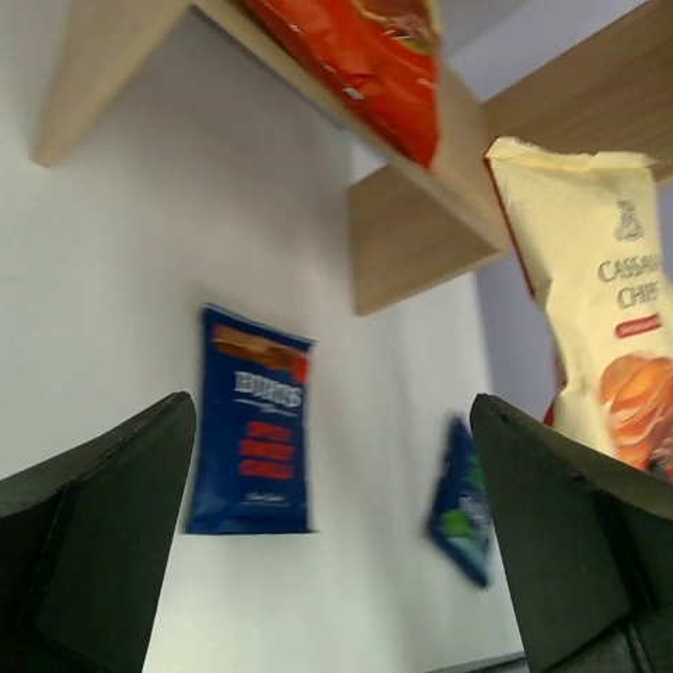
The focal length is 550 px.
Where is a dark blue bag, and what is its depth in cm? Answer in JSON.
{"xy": [459, 518], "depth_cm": 67.9}
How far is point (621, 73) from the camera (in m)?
0.52
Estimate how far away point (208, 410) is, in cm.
45.6
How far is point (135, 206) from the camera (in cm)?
48.7
